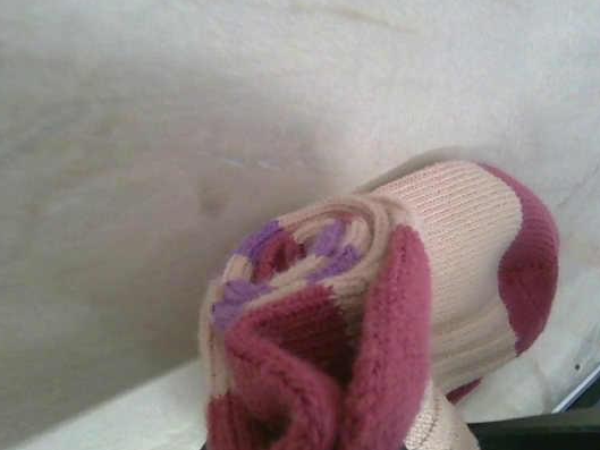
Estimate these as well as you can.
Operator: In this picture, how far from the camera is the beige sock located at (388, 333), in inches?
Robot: 2.6 in
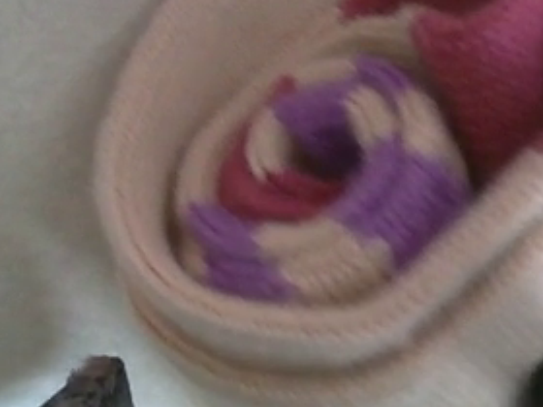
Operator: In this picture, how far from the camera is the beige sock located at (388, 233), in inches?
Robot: 3.2 in
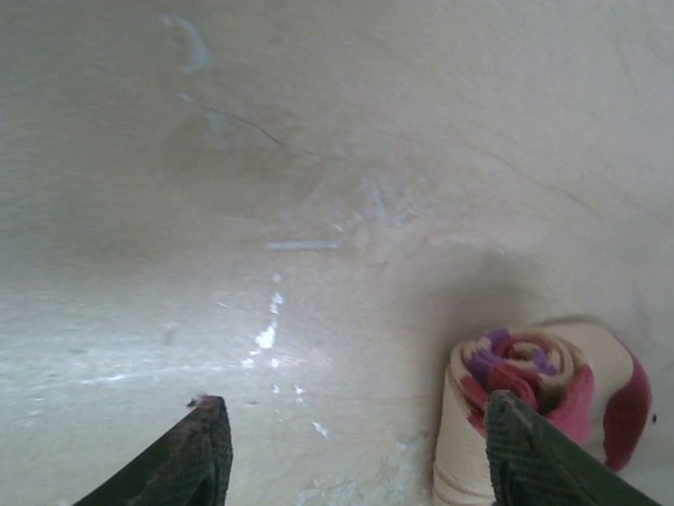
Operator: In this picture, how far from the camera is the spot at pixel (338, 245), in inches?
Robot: 6.1 in
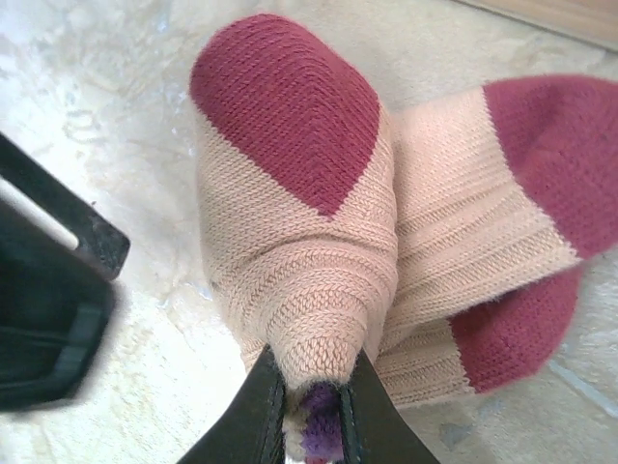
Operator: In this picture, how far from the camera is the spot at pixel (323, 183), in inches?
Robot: 3.6 in
